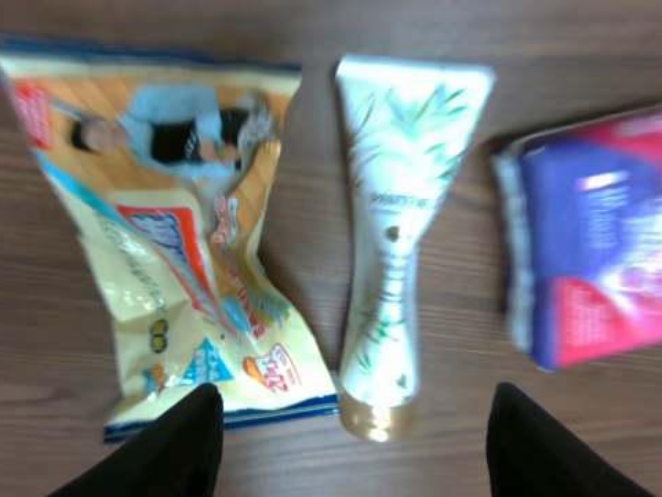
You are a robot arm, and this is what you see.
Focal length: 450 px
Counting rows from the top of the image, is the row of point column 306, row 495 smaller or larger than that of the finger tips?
larger
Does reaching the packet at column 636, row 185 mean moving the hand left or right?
right
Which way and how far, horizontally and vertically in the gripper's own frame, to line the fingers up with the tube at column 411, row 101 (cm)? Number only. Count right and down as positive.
(+3.3, -4.0)
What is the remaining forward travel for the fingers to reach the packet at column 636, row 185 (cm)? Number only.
13.8
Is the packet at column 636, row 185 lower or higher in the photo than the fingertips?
higher
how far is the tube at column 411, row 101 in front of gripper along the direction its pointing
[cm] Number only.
16.5
